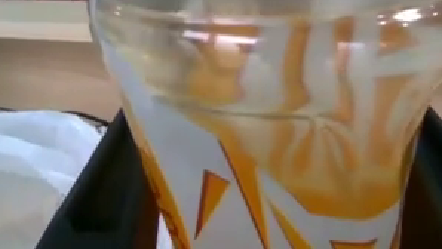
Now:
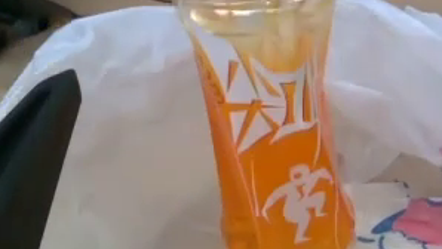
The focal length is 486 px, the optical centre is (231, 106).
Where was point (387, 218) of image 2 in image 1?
out of view
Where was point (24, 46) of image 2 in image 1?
out of view
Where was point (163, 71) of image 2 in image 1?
out of view
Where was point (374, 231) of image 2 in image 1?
out of view
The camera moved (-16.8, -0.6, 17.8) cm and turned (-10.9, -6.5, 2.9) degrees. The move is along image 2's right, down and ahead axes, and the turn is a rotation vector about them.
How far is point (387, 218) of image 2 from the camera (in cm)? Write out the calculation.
Same point in image 1: out of view, so can't triangulate
Depth ≈ 27.4 cm
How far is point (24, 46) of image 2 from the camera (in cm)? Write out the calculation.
Same point in image 1: out of view, so can't triangulate
Depth ≈ 57.7 cm
